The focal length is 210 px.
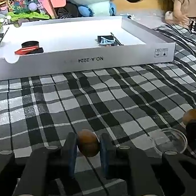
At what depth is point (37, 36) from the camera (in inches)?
17.09

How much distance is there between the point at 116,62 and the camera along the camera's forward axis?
0.32 m

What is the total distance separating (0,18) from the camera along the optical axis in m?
0.43

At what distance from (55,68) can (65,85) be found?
0.119 feet

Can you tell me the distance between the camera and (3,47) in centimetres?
37.2

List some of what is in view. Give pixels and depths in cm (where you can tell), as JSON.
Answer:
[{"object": "binder clip", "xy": [107, 40], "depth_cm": 40.2}, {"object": "white box", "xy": [79, 61], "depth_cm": 29.9}, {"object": "small brown nut", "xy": [88, 147], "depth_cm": 13.4}, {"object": "plaid cloth", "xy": [91, 92], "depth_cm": 26.0}, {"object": "clear plastic lid", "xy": [170, 141]}]

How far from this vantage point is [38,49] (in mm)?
348

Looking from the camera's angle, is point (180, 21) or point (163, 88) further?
point (180, 21)

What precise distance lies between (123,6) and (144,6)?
0.254 ft

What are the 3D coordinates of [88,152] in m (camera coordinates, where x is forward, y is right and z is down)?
(0.135, -0.006, 0.035)

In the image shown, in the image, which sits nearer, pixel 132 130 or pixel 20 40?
pixel 132 130

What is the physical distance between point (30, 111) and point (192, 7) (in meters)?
0.62

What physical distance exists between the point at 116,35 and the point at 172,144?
0.33 m

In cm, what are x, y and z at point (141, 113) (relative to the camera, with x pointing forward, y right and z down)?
(22.8, 4.7, 1.7)

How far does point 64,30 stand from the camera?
47.2 centimetres

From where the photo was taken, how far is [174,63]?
0.34m

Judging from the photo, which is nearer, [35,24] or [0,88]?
[0,88]

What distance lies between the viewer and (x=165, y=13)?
0.67m
